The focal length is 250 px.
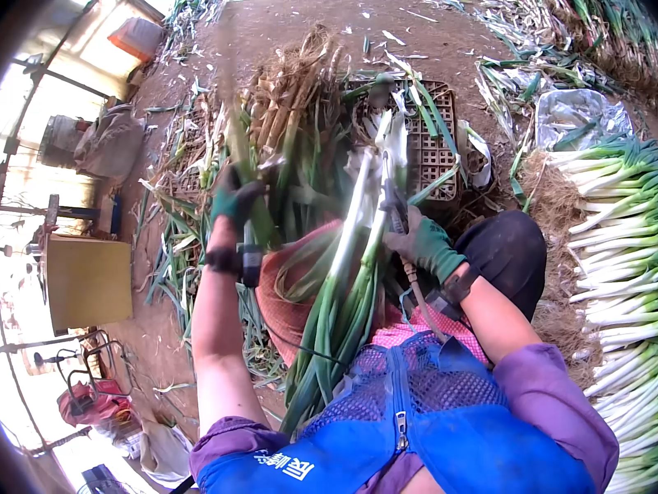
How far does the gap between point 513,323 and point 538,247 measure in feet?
0.447

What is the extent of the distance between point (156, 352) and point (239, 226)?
152.4cm

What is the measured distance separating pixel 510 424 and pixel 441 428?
7.7 centimetres

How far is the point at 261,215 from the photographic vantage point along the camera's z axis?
469 millimetres

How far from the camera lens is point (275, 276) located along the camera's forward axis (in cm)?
45.4

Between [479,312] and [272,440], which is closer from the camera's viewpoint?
[272,440]

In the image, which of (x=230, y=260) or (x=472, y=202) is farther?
(x=472, y=202)

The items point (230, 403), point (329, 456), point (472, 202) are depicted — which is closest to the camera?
point (329, 456)

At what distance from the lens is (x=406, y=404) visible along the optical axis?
0.215 meters

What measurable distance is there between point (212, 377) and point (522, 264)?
48.3 centimetres

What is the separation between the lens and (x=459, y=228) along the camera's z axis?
2.416 ft

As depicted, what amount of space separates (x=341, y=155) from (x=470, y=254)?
1.309ft

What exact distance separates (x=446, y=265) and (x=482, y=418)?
0.245 meters

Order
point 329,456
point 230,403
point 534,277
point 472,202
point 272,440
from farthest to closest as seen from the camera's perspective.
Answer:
point 472,202 → point 534,277 → point 230,403 → point 272,440 → point 329,456

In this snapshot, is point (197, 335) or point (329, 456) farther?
point (197, 335)

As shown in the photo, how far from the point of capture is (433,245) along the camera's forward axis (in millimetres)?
391

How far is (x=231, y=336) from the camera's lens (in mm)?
345

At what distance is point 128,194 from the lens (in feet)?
4.652

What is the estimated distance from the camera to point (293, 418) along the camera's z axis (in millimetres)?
358

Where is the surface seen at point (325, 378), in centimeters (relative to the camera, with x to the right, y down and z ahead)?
(-0.8, 20.1, 35.2)

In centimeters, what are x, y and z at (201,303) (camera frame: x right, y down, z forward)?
(-19.1, 8.2, 33.5)

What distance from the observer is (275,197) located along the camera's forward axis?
61.3 cm

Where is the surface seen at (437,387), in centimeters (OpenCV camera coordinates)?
(11.9, 15.8, 23.3)
